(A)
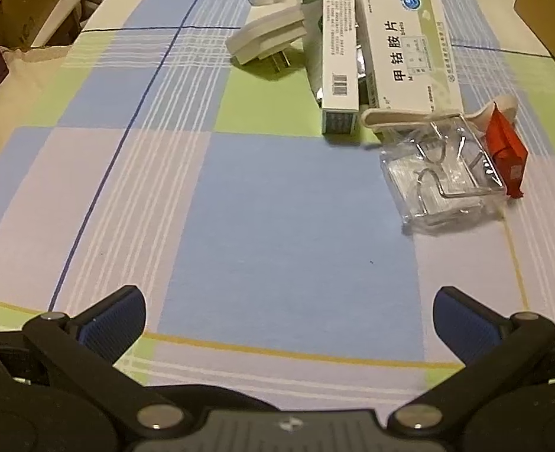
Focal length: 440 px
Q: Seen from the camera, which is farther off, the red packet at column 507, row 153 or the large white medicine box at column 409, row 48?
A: large white medicine box
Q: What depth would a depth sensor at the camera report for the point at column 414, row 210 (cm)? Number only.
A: 28.1
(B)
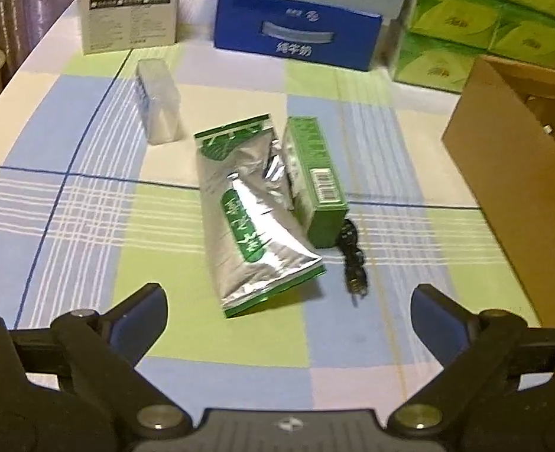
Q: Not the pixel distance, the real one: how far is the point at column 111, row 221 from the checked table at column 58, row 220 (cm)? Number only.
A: 4.9
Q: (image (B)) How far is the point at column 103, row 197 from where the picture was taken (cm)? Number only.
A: 37.7
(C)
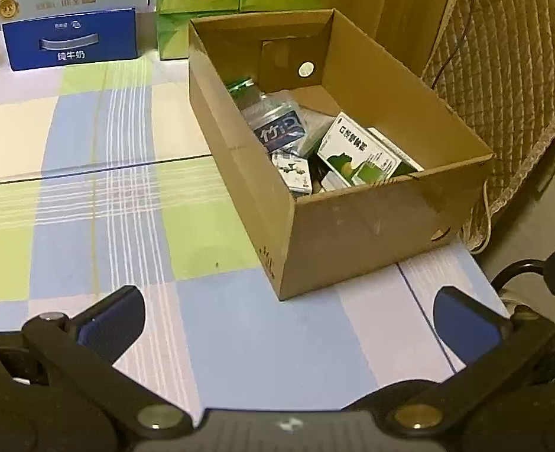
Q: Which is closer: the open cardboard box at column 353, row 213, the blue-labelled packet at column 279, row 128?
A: open cardboard box
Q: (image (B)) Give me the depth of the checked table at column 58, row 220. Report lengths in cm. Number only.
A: 35.1
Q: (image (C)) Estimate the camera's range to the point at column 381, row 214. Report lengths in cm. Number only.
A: 35.7
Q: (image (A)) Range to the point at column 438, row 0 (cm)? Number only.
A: 31.6
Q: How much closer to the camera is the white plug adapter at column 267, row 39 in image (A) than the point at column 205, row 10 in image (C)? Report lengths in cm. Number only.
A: 25.9
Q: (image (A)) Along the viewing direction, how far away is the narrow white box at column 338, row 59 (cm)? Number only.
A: 30.9
